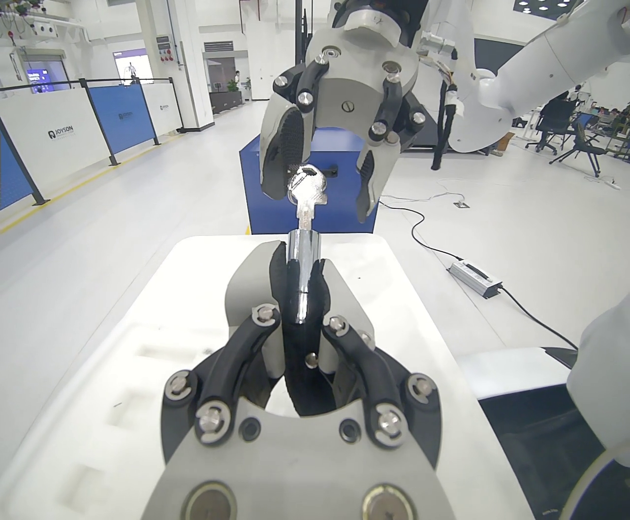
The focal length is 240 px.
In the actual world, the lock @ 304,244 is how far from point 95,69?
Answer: 7.0m
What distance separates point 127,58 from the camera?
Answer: 4.4m
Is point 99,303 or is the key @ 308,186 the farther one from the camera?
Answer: point 99,303
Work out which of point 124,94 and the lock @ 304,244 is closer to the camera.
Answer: the lock @ 304,244
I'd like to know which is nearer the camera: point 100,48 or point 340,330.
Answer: point 340,330
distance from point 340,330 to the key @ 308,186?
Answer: 0.1m
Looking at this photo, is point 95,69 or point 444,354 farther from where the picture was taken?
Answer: point 95,69
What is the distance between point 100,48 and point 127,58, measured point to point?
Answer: 0.5m
